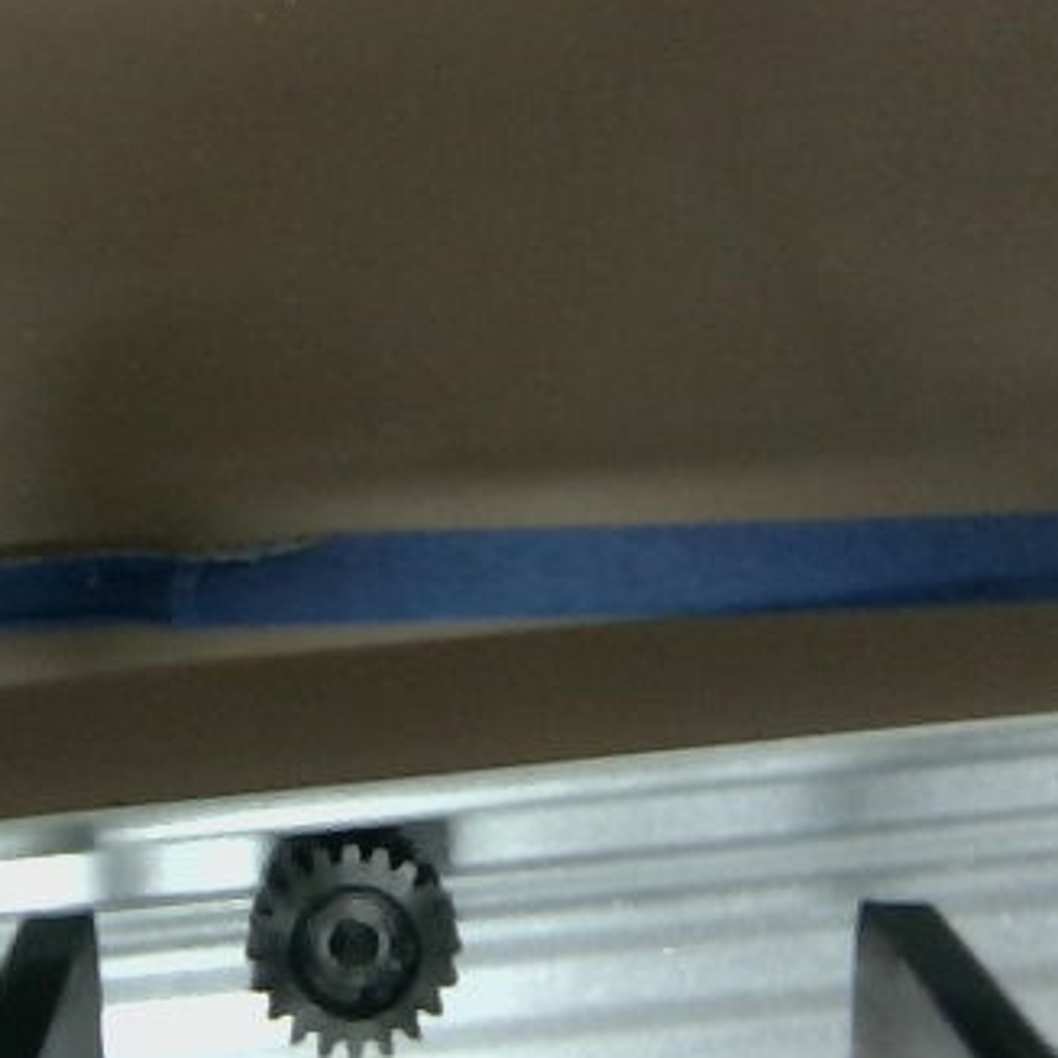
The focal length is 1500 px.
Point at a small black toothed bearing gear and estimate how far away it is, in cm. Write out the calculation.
Pixel: (357, 943)
Opposite edges: (250, 946), (457, 946)
Apparent size = 457 - 250 = 207 px
Physical size: about 2.3 cm
Distance from the camera = focal length * physical size / apparent size = 1500 * 2.3 / 207 = 16.7 cm
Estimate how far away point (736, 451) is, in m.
0.169
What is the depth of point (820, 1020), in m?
0.176
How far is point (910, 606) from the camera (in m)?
0.172
